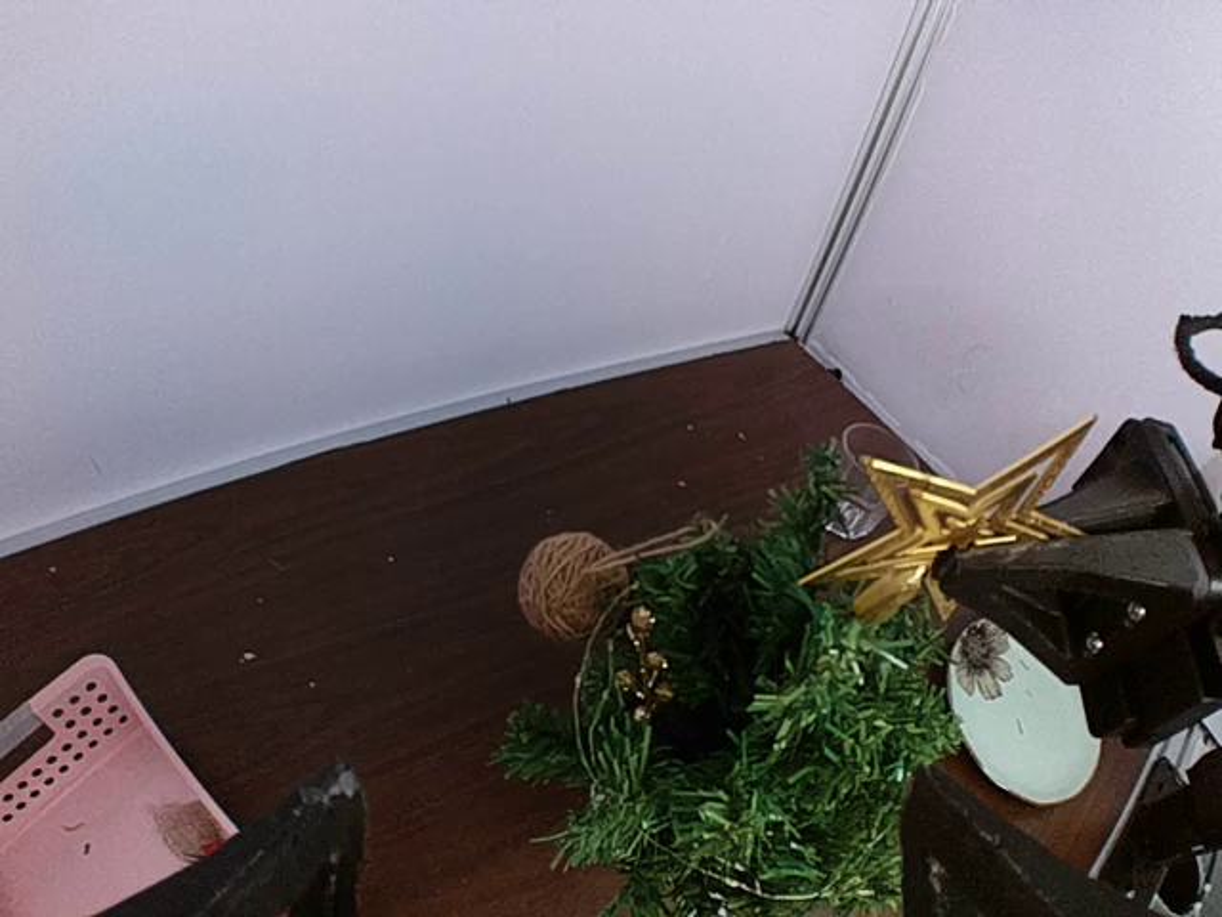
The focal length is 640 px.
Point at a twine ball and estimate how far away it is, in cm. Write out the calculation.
Position in the image: (562, 593)
Edge pixels: (536, 627), (598, 539)
Span in pixels = √((598 - 536)² + (627 - 539)²) = 108 px
Actual span ≈ 5.1 cm
Depth = focal length · actual span / span in pixels = 640 · 5.1 / 108 = 30.2 cm
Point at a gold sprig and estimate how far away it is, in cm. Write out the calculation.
Position in the image: (646, 682)
Edge pixels: (630, 616), (651, 715)
Span in pixels = √((651 - 630)² + (715 - 616)²) = 101 px
Actual span ≈ 4.0 cm
Depth = focal length · actual span / span in pixels = 640 · 4.0 / 101 = 25.3 cm
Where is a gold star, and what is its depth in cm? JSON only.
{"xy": [940, 514], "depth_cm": 15.4}
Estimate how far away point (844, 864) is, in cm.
18.5
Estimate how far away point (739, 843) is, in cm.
17.9
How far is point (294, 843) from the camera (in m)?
0.070
